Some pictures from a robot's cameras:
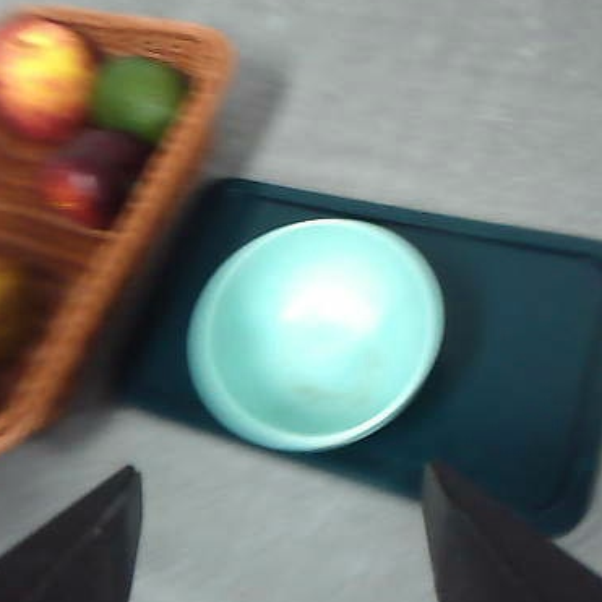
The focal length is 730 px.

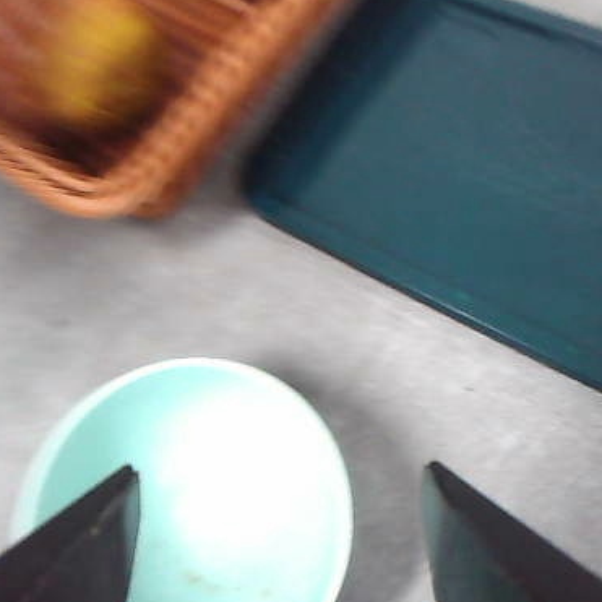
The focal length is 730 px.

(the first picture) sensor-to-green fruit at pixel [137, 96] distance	45.5 centimeters.
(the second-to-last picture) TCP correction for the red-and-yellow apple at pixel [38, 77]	Left by 15.7 centimeters, then up by 4.2 centimeters.
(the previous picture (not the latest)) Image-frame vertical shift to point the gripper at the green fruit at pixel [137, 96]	Up.
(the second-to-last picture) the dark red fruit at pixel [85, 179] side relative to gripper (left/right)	Left.
